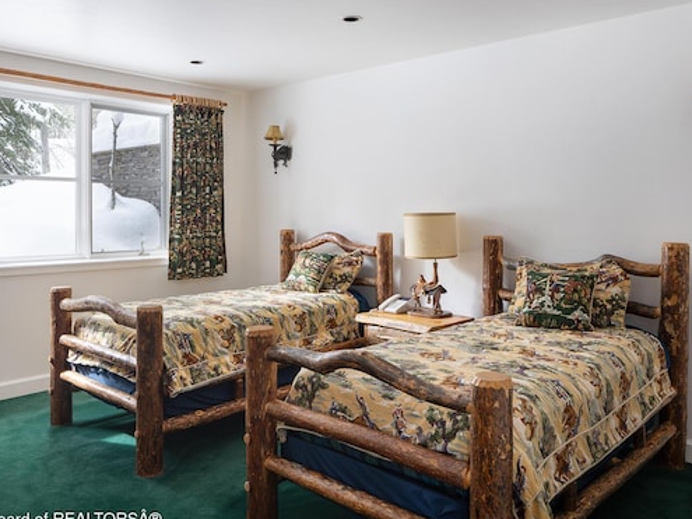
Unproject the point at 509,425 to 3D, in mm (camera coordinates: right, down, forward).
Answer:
(465, 473, 1748)

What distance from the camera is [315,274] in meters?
4.59

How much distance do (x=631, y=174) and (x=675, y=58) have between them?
0.64m

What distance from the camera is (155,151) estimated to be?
5216mm

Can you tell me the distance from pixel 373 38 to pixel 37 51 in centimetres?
234

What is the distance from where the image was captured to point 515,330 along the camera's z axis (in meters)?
3.18

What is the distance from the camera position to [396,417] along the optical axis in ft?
6.89

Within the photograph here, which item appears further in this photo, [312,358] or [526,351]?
[526,351]

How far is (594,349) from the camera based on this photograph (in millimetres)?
2759

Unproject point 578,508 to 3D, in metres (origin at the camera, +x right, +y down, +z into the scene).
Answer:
(0.82, 0.88, 2.18)

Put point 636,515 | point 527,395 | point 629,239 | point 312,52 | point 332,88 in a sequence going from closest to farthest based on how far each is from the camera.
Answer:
point 527,395 < point 636,515 < point 629,239 < point 312,52 < point 332,88

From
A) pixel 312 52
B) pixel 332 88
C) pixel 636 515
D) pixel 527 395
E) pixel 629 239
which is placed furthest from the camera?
pixel 332 88

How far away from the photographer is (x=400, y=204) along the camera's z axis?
458 centimetres

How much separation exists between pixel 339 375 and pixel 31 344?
298 centimetres

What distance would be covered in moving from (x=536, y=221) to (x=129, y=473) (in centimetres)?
274

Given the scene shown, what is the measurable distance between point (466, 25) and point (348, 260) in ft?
6.20

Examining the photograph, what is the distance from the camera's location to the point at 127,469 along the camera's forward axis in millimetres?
3083

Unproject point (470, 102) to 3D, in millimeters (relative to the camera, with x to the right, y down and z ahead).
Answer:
(846, -1066, 4127)

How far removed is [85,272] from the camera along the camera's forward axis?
460cm

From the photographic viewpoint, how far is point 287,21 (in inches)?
138

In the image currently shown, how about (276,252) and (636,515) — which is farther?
(276,252)

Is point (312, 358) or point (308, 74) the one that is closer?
point (312, 358)

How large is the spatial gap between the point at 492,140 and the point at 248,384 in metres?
2.46
